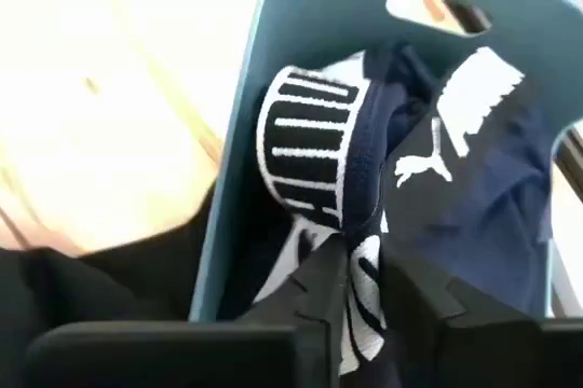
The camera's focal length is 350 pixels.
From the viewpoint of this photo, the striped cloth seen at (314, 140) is 0.100 m away.
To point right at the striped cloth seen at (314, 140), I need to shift 0.017 m to the left and 0.035 m up.
